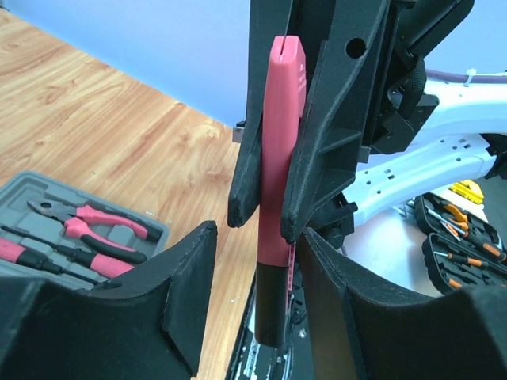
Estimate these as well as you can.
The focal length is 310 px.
Could you estimate how far the pink utility knife at (286, 81) is from the fingertips of the gripper (centimeters)? Roughly is fine.
=> 7 cm
